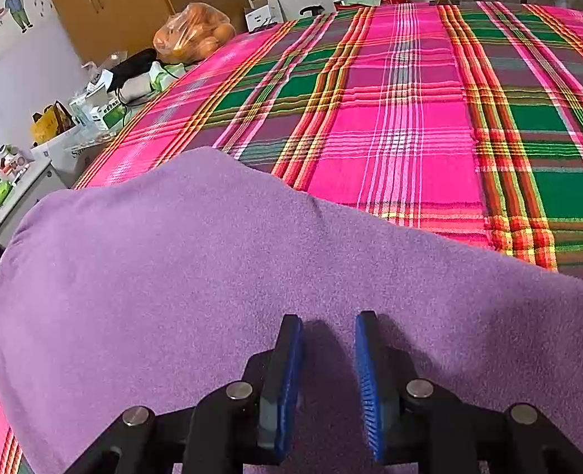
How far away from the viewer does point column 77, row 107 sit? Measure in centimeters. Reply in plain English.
Point column 77, row 107 sits 100.0 cm from the camera.
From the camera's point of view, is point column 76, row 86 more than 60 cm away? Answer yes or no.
yes
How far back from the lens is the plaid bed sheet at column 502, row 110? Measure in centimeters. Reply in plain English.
Along the camera's viewing axis, the plaid bed sheet at column 502, row 110 is 18.9 cm out.
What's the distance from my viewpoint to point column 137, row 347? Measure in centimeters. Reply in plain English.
From the look of it, point column 137, row 347 is 15.3 cm from the camera.
